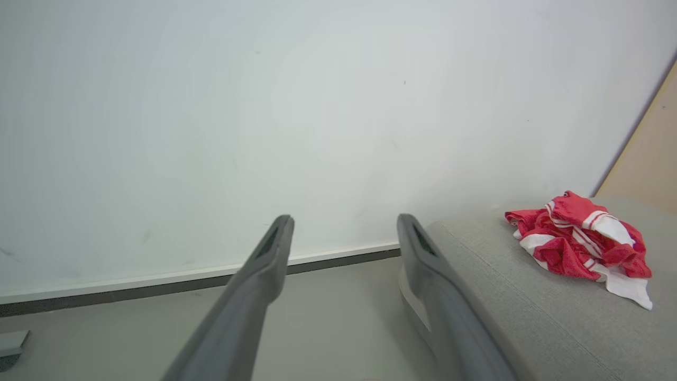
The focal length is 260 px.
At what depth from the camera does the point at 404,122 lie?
0.71 meters

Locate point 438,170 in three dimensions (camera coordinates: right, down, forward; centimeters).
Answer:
(32.5, -10.5, 84.6)

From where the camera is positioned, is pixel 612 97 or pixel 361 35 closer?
pixel 361 35

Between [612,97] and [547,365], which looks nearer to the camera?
[547,365]

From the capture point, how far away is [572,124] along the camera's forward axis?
1.00m

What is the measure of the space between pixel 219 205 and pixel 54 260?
0.38m

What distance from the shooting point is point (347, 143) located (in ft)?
2.21

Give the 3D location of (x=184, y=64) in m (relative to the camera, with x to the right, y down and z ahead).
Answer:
(-0.289, -0.256, 0.467)

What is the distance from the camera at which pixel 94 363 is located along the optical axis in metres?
0.50

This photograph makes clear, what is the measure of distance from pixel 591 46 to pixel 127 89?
4.433 ft

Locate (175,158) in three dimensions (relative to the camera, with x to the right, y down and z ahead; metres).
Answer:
(-0.347, -0.093, 0.538)

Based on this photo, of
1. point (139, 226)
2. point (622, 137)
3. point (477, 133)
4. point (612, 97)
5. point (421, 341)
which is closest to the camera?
point (139, 226)

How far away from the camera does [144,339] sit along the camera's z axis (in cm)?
56.8

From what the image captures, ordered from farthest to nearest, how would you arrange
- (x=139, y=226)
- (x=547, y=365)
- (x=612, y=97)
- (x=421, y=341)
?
(x=612, y=97), (x=421, y=341), (x=139, y=226), (x=547, y=365)

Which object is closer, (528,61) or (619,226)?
(619,226)

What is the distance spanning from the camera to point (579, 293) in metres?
0.41

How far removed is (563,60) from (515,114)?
0.23 m

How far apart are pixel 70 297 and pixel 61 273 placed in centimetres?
6.9

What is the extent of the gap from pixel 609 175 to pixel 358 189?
1.40m

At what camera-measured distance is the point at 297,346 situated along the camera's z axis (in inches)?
24.51

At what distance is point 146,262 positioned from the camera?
621 mm

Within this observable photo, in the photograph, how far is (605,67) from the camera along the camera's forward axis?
912 mm

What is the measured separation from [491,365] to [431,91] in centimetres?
75.4
